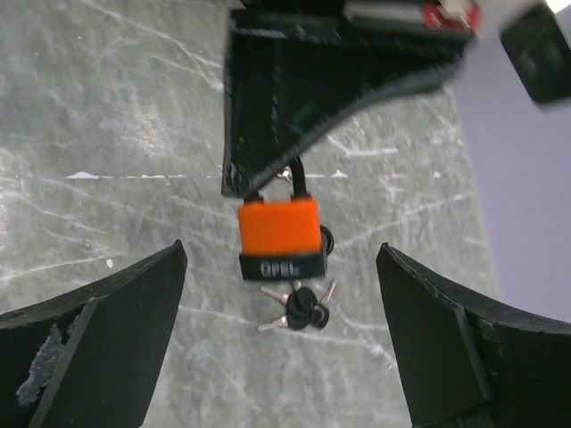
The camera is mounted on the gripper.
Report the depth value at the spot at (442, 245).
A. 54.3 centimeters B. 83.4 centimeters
A.
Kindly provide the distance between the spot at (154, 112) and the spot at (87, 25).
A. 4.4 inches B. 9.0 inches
A.
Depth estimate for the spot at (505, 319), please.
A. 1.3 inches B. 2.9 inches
B.
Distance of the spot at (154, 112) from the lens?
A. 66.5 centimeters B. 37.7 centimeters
B.
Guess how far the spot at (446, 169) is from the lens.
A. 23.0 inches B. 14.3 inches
A.
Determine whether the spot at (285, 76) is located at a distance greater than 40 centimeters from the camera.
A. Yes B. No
B.
